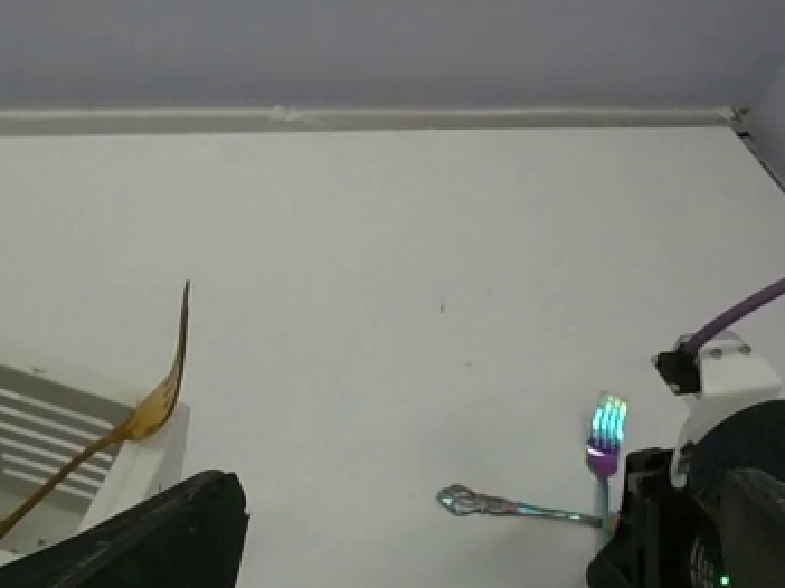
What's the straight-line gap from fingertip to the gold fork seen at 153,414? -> 23.3 cm.
